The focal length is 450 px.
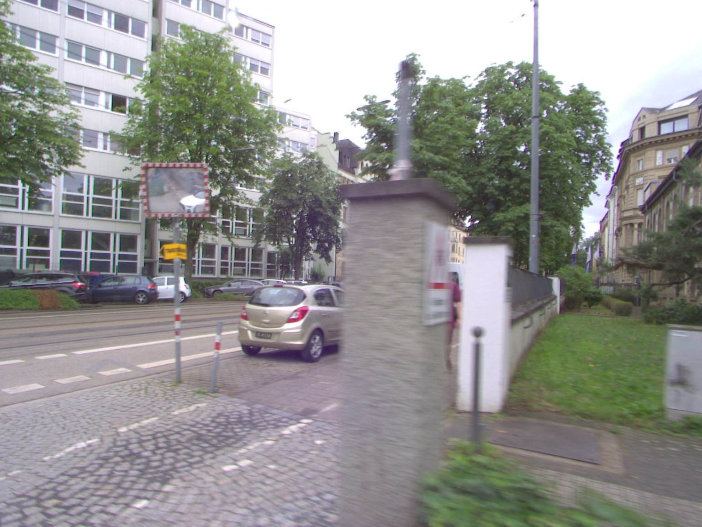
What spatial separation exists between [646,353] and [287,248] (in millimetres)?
39424

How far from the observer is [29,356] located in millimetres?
7720

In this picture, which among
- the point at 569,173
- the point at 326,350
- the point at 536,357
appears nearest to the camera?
the point at 536,357

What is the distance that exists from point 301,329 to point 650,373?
5.62 m

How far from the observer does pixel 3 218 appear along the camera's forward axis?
26.9 meters

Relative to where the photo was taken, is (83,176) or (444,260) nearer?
(444,260)

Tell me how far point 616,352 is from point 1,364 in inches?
445

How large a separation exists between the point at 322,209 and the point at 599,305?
2027cm

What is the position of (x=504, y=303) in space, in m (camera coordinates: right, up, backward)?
(1.67, -0.43, -5.01)

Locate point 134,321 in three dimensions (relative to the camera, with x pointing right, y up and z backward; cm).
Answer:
(-694, -177, -1392)

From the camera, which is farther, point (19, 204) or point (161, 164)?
point (19, 204)

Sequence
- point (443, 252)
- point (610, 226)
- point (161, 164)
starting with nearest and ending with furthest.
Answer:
point (443, 252)
point (161, 164)
point (610, 226)

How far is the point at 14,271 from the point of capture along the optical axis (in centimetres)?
2237

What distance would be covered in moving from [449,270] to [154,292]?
883 inches

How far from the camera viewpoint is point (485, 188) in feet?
107

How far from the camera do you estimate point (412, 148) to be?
102 inches

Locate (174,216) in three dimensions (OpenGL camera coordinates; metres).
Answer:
(-2.49, 0.64, -6.19)

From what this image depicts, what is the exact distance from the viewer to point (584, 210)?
3242cm

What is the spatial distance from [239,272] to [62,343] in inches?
1341

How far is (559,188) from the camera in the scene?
103 ft

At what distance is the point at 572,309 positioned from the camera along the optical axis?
81.2 ft

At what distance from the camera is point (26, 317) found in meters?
13.6

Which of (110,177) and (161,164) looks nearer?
(161,164)
